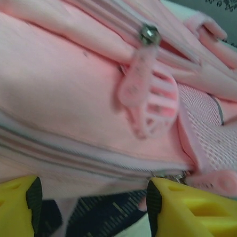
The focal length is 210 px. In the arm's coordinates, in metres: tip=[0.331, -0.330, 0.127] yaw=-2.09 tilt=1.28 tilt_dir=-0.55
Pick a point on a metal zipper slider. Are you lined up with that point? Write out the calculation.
Metal zipper slider: at (149, 34)
Going straight down, the gripper lands at: (91, 199)
Error right in the image ≈ 0.022 m
Error up in the image ≈ 0.055 m
Image right, in the arm's axes = (cos(yaw), sin(yaw)) = (cos(-2.09), sin(-2.09)) = (-0.496, -0.868)
Image up, in the arm's axes = (-sin(yaw), cos(yaw)) = (0.868, -0.496)
Move = error right * image right + error up * image up = 0.022 * (-0.496, -0.868) + 0.055 * (0.868, -0.496) = (0.037, -0.046) m
Goal = tip + move = (0.331, -0.330) + (0.037, -0.046) = (0.368, -0.376) m
Length of the move = sqrt(0.037^2 + (-0.046)^2) = 0.059 m
Lined up (within 0.02 m)? 0.059 >= 0.02, so no
